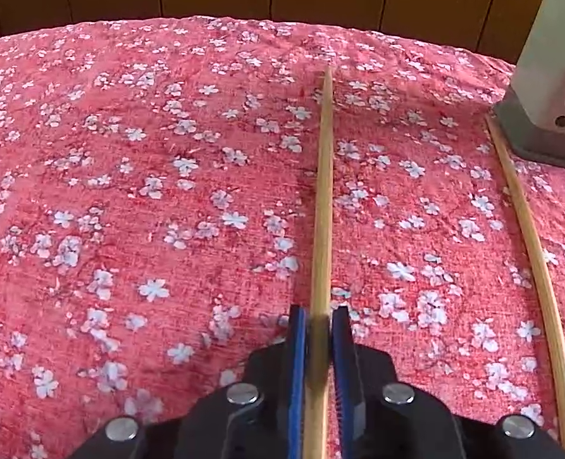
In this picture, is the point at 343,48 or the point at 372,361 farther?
the point at 343,48

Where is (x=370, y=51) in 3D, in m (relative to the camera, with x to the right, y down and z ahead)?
(0.063, -0.131, 0.260)

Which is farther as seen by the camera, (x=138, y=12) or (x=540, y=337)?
(x=138, y=12)

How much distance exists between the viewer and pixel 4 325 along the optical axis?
4.78 inches

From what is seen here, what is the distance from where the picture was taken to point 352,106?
0.701 feet

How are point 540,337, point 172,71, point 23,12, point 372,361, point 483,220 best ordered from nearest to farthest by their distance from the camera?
point 372,361 → point 540,337 → point 483,220 → point 172,71 → point 23,12

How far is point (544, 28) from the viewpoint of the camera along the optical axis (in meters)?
0.161

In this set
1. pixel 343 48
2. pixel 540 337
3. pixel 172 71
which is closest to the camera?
pixel 540 337

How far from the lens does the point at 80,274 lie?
5.45 inches

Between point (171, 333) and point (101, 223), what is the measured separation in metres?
0.061

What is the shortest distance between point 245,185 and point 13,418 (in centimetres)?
13.6

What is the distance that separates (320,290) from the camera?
0.136 metres

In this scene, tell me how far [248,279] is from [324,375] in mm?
45

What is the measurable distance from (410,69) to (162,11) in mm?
1224

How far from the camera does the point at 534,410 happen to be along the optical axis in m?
0.109

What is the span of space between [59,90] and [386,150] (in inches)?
8.40

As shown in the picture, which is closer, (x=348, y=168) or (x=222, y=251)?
(x=222, y=251)

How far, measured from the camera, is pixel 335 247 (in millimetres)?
153

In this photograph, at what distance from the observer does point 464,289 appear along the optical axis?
0.142 meters

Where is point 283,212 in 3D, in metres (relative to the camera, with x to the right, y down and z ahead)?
(0.000, -0.007, 0.163)

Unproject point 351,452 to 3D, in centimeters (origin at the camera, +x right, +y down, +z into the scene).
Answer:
(1.2, 4.1, 6.2)

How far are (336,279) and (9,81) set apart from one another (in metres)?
0.283

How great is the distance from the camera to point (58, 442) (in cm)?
9.8
